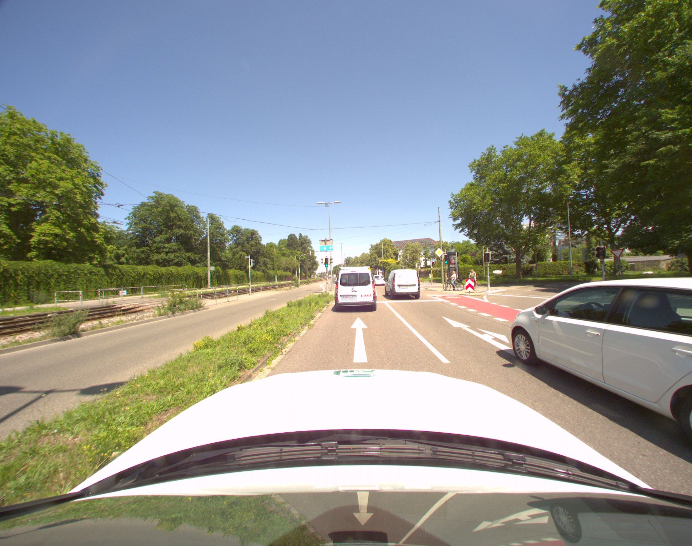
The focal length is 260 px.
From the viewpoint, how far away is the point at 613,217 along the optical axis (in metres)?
30.5

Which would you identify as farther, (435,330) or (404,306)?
(404,306)

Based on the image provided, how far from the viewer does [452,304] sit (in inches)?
490

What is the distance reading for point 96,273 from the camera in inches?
859

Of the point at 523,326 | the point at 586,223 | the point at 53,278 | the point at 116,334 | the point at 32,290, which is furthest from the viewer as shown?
the point at 586,223

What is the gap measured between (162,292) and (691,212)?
136ft

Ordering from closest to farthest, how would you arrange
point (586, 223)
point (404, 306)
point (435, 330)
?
point (435, 330), point (404, 306), point (586, 223)

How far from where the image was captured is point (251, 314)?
1075 centimetres

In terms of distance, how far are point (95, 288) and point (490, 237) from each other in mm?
47007

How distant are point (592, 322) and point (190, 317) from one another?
40.3ft

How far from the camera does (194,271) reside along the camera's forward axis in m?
35.3

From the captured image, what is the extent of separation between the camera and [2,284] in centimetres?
1595

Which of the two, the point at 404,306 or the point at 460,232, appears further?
the point at 460,232

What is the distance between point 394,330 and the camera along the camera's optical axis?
7.13 meters

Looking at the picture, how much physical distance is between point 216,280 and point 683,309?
45969 millimetres

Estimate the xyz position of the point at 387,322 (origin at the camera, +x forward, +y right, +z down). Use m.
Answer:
(8.14, 1.16, 1.60)

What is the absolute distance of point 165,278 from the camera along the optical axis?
30112mm

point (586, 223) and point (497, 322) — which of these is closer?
point (497, 322)

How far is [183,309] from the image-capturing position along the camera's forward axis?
11.9 m

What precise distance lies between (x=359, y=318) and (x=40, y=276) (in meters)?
23.6

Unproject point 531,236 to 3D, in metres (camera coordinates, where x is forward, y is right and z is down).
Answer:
(33.33, 23.27, -4.51)

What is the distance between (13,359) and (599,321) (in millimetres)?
10434

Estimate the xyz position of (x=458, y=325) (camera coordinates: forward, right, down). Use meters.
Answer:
(7.71, 3.21, 1.57)
